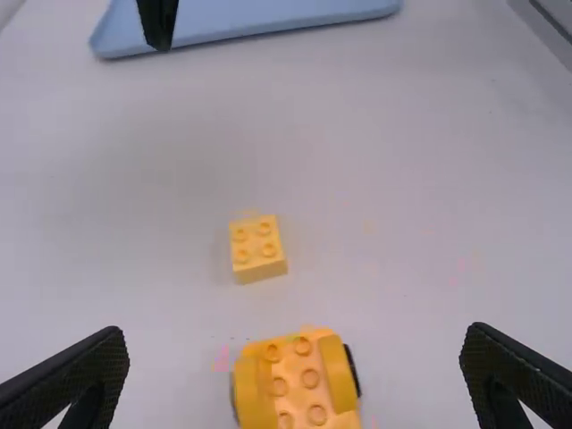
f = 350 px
Q1. From the surface at column 279, row 361, how far is the yellow block @ column 256, row 249? No need to be exact. Answer in a sentence.
A1. The distance separating the surface at column 279, row 361 and the yellow block @ column 256, row 249 is roughly 72 millimetres.

Q2. Depth estimate for the yellow block @ column 256, row 249, please. No need to be exact. Answer in a sentence.
A2. Along the camera's viewing axis, the yellow block @ column 256, row 249 is 217 millimetres out.

Q3. Please compare the surface at column 103, row 71 and the surface at column 487, row 208 and say which is nearer to the camera. Answer in a sentence.
A3. Of the surface at column 103, row 71 and the surface at column 487, row 208, the camera is closer to the surface at column 487, row 208.

